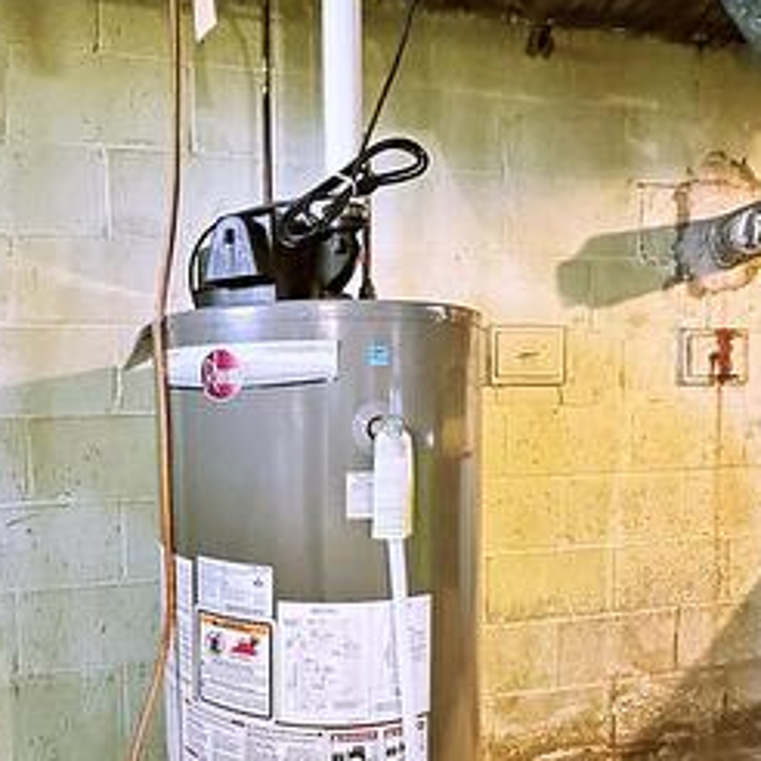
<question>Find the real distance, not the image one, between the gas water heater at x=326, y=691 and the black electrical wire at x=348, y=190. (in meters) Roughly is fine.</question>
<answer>0.8 meters</answer>
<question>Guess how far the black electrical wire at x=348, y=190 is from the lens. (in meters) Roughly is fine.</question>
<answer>1.4 meters</answer>
